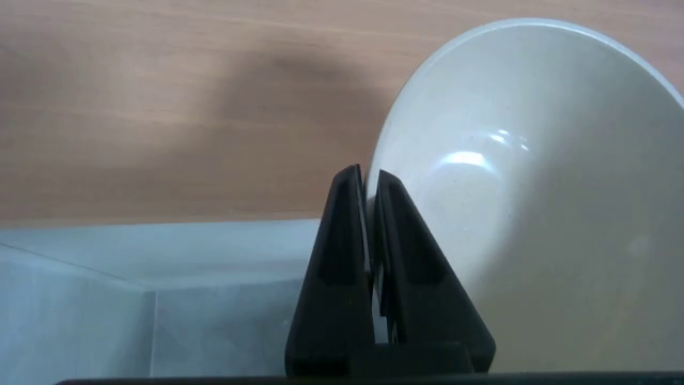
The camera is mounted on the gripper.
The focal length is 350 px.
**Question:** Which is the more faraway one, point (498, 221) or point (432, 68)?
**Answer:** Point (498, 221)

